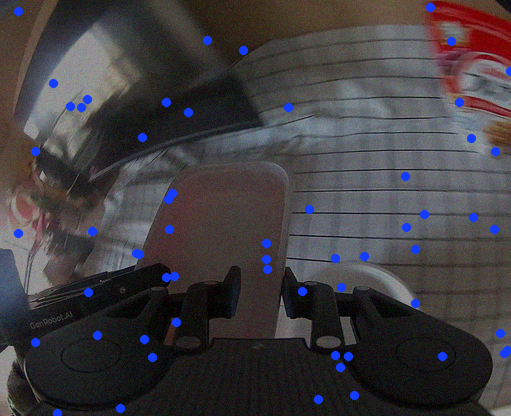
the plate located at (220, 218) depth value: 0.161 m
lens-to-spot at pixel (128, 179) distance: 0.685 m
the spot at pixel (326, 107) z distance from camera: 0.402 m
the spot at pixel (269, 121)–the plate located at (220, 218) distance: 0.360 m
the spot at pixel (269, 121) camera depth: 0.463 m
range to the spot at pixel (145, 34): 0.252 m
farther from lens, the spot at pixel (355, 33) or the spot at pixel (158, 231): the spot at pixel (355, 33)
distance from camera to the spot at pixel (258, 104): 0.459 m
